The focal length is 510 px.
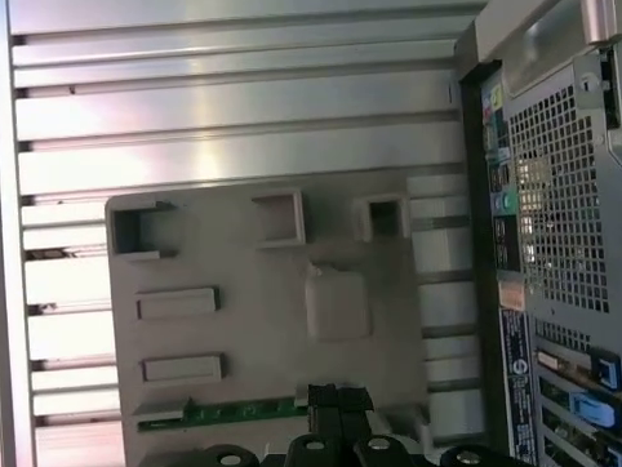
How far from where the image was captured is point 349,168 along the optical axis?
1.222ft

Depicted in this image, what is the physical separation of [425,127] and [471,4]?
0.099 metres

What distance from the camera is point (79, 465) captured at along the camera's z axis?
0.368 m

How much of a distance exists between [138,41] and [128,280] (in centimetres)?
17.5

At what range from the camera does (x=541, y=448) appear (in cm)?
35.5

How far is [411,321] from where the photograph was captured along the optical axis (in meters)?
0.370

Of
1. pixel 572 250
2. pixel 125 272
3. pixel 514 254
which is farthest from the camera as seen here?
pixel 125 272

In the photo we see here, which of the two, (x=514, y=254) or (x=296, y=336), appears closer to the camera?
(x=514, y=254)

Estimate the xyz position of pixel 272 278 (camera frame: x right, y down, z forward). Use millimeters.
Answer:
(-27, 31, 364)

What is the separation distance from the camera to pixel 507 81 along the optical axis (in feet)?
1.038

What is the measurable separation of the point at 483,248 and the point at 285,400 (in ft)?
0.573

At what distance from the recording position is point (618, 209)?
221mm

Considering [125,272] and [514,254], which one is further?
[125,272]

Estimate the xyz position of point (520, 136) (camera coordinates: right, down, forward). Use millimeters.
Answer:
(127, -59, 307)

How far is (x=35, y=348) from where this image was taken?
367 mm

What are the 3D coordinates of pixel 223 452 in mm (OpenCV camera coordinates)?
(-19, 48, 115)

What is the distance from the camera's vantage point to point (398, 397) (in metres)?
0.369

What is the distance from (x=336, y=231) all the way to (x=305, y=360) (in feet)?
0.308

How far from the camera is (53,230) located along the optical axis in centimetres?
36.7

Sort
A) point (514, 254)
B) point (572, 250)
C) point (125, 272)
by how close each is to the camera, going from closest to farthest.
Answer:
point (572, 250) < point (514, 254) < point (125, 272)

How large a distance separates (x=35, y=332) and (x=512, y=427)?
34.5 cm

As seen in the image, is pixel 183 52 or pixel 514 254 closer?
pixel 514 254

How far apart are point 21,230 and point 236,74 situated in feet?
0.638
